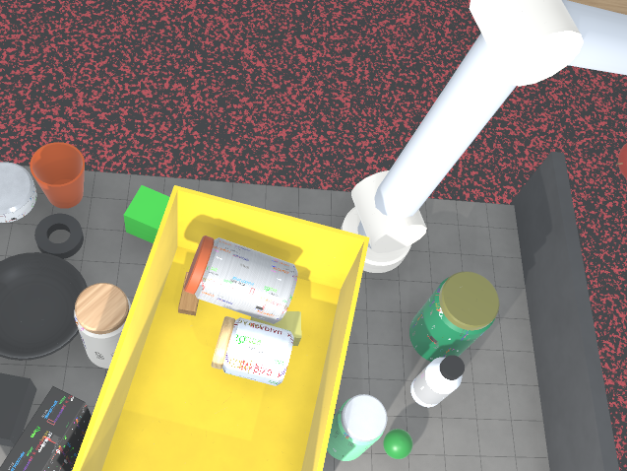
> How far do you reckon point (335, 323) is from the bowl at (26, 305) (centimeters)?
42.5
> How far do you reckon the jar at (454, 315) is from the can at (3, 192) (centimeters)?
64.9
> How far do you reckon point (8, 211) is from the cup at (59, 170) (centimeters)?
9.6
